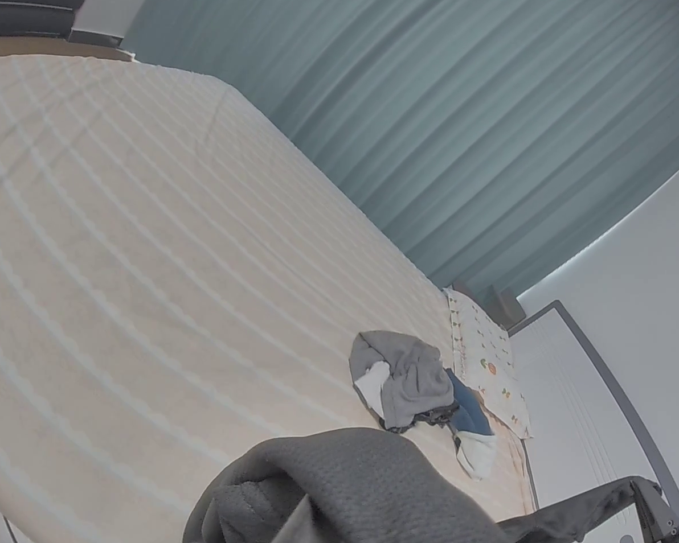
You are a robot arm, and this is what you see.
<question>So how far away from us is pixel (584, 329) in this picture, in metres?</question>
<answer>1.048 metres</answer>
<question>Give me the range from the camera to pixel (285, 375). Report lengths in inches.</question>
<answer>19.3 inches</answer>
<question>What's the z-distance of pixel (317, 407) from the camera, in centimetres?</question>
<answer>48.6 centimetres</answer>
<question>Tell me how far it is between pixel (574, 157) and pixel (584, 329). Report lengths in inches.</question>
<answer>37.2 inches</answer>
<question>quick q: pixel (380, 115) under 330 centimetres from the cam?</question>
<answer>yes</answer>
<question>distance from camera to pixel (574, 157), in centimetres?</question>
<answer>127.2 centimetres</answer>
